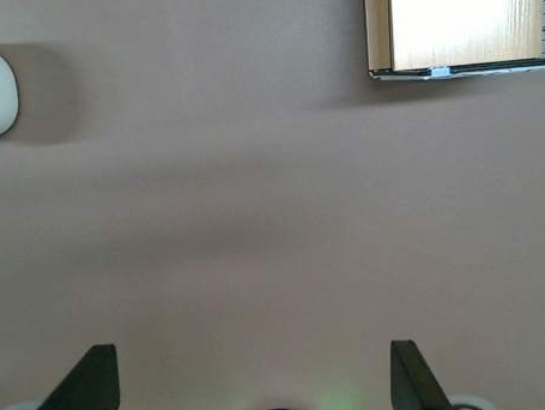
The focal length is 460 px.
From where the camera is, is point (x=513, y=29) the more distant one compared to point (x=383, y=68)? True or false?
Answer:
False.
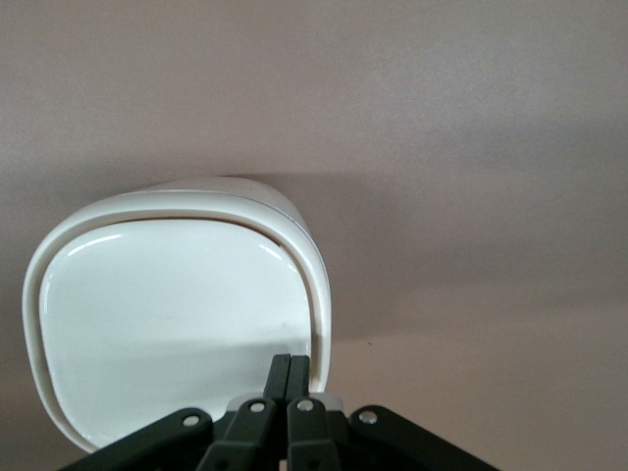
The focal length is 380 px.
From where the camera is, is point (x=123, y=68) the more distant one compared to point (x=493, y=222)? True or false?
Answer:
False.
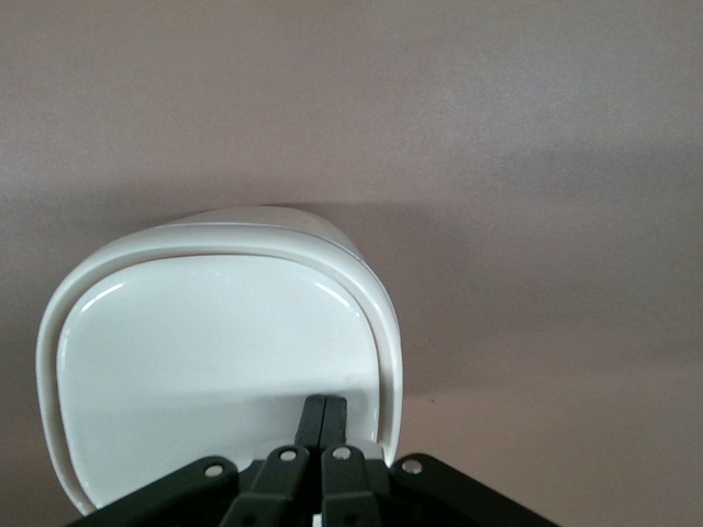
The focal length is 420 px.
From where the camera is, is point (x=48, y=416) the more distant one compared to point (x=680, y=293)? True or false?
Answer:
False.
